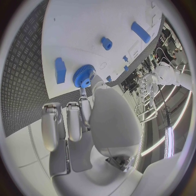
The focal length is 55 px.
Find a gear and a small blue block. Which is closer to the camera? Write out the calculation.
Gear: pixel (83, 76), depth ≈ 12.3 cm
Small blue block: pixel (60, 70), depth ≈ 5.8 cm
Depths: 5.8 < 12.3
Answer: small blue block
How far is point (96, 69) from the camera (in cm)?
15.6
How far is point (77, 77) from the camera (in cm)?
11.7
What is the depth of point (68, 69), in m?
0.10
